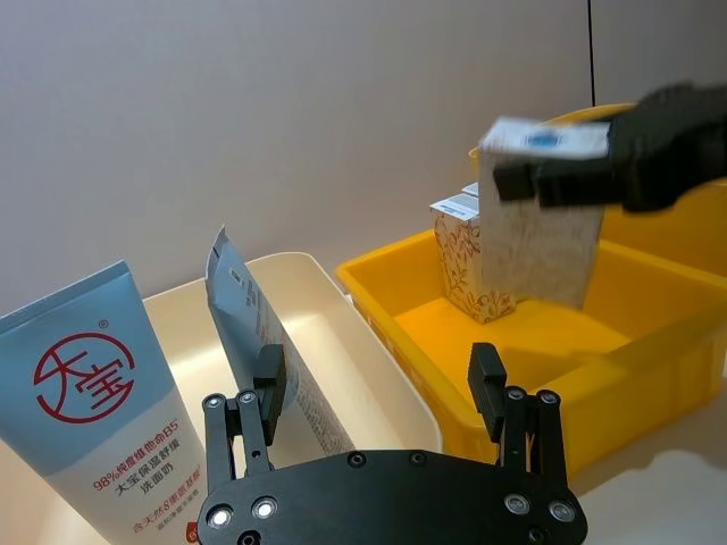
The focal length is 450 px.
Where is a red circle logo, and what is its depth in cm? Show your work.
Position in the image: (84, 371)
Opposite edges: (84, 333), (84, 422)
Size in the image = 422 - 333 = 89 px
Actual size ≈ 3.9 cm
Depth = focal length × actual size / size in the image = 450 × 3.9 / 89 = 19.7 cm
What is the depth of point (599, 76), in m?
0.551
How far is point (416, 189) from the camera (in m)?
0.513
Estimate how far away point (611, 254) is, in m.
0.312
